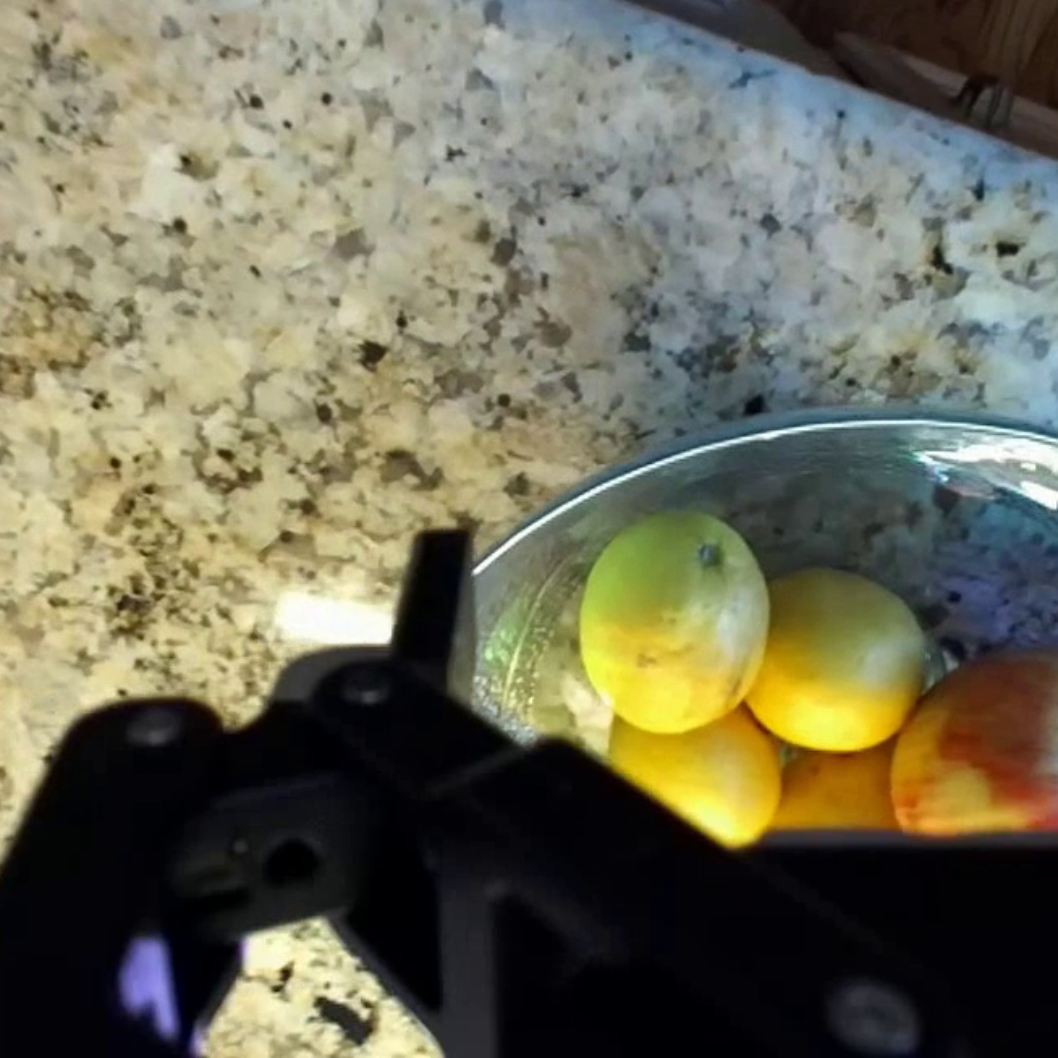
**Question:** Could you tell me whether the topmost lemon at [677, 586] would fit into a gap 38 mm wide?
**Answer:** No

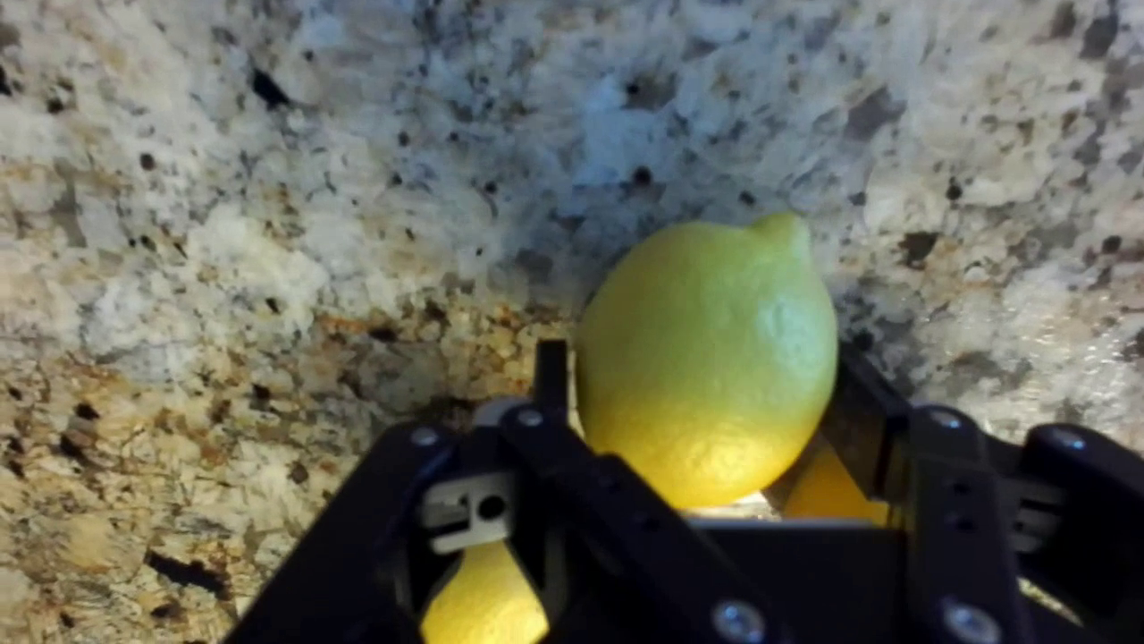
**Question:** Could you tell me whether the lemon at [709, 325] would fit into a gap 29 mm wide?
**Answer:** No

